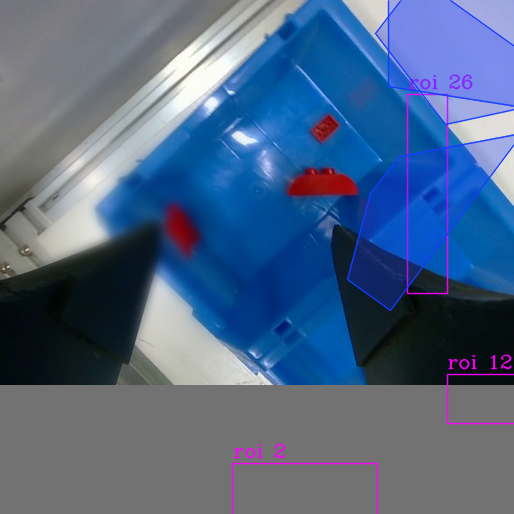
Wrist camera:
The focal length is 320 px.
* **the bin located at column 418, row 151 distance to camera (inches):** 9.2
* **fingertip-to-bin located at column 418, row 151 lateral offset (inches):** right by 4.9
